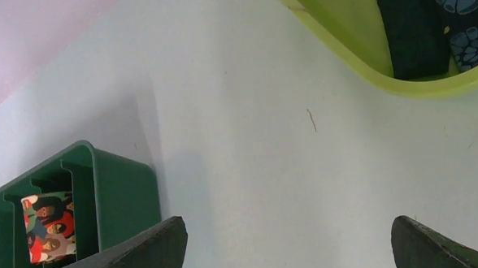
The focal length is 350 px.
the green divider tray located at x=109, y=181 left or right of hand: left
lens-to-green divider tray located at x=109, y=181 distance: 34.1 cm
